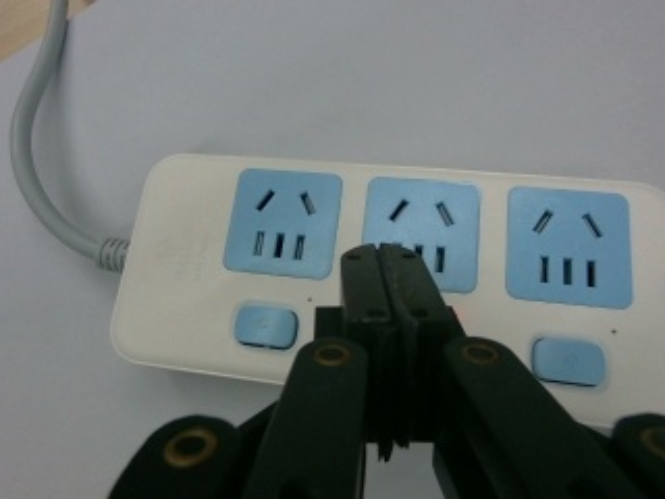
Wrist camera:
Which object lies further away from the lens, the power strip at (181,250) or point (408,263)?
The power strip at (181,250), it's more distant.

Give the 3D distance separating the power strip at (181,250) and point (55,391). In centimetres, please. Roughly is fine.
Somewhere around 8 centimetres.

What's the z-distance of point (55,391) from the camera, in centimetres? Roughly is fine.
I'd say 17 centimetres.

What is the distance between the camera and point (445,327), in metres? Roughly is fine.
Around 0.08 metres.

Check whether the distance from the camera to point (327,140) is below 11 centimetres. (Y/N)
N

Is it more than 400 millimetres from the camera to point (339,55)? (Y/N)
N

